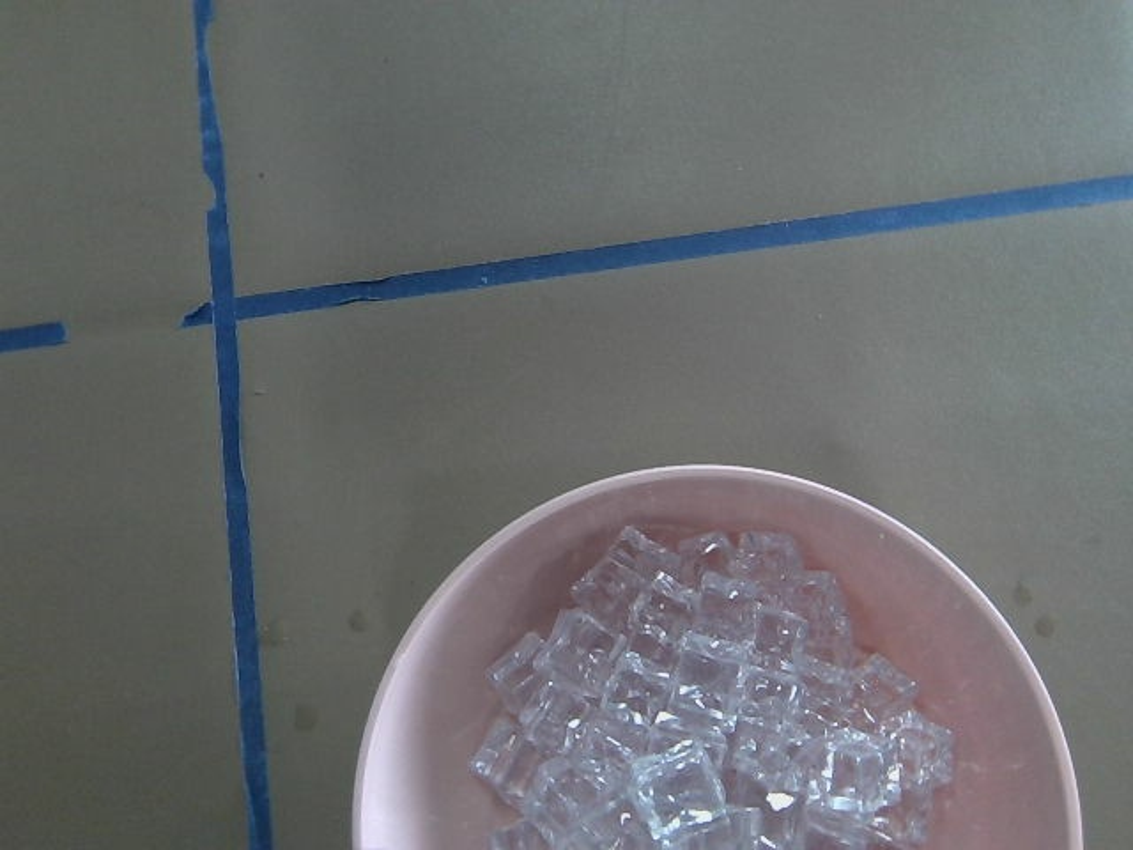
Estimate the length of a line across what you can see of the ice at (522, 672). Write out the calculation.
Actual size ≈ 1.6 cm
Edge pixels: (505, 655), (537, 687)
Apparent size = √((537 − 505)² + (687 − 655)²) = 45 px
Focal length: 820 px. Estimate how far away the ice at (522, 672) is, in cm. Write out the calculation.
Depth = focal length × actual size / apparent size = 820 × 1.6 / 45 = 29.2 cm
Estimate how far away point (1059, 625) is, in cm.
32.2
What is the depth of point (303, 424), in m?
0.349
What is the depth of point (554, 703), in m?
0.292
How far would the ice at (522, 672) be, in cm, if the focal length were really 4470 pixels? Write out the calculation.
Depth = focal length × actual size / apparent size = 4470 × 1.6 / 45 = 158.9 cm
